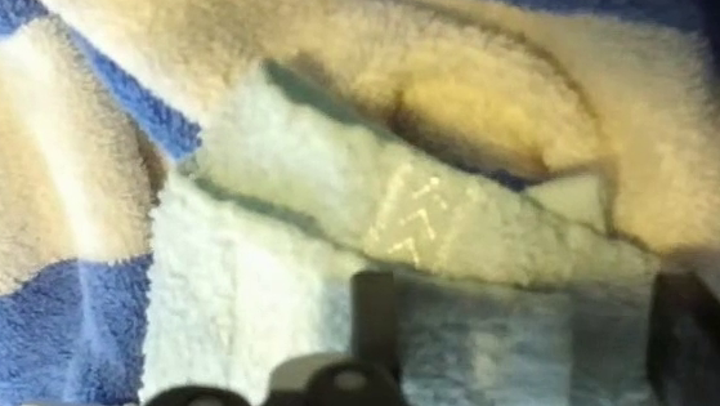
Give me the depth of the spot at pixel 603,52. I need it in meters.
0.20 m
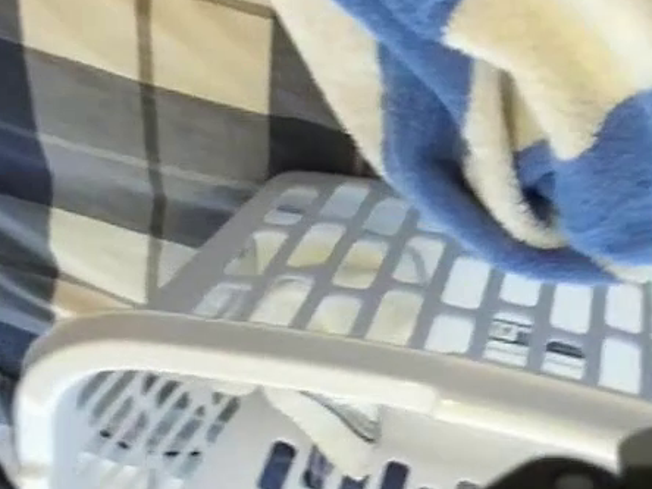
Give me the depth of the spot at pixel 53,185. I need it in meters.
0.87 m
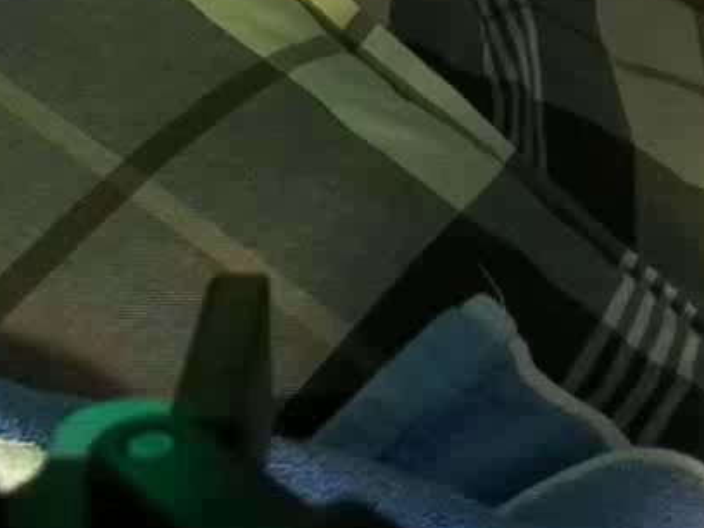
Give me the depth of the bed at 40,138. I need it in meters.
0.41 m
